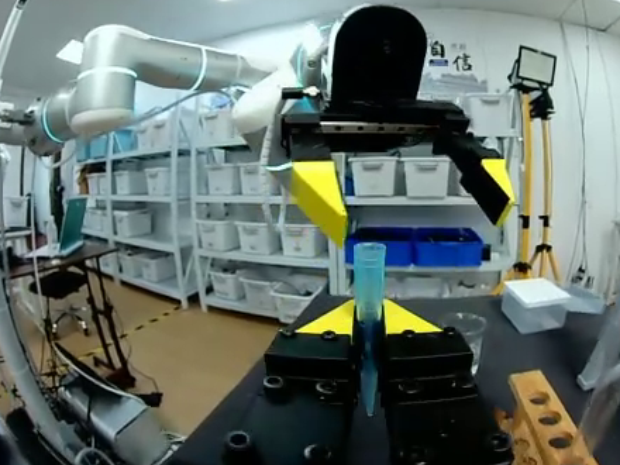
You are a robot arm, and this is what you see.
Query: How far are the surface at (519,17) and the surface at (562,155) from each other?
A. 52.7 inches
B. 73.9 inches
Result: A
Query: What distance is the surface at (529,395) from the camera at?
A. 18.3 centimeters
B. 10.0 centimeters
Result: A
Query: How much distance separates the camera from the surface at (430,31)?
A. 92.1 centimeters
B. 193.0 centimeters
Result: B
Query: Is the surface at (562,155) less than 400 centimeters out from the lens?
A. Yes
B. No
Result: A
